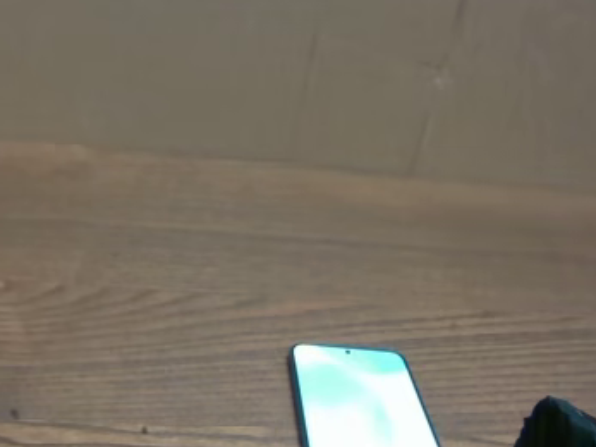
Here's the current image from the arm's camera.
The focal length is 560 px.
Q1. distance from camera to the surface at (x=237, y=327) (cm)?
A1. 37.4

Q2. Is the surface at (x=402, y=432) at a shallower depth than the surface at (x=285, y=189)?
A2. Yes.

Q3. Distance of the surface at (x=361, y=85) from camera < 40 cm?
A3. No.

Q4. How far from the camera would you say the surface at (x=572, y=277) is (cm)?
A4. 53.2

